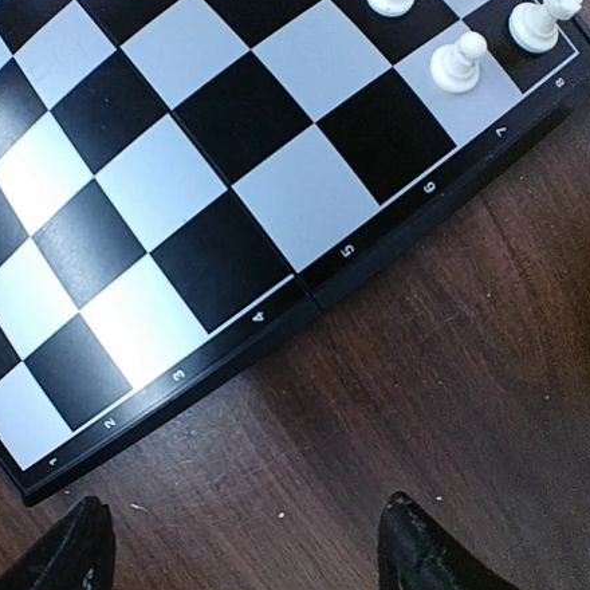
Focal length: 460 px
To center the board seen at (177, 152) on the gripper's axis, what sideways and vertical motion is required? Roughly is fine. 2 centimeters to the left, 7 centimeters up
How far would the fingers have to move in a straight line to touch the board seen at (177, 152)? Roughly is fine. roughly 11 centimeters
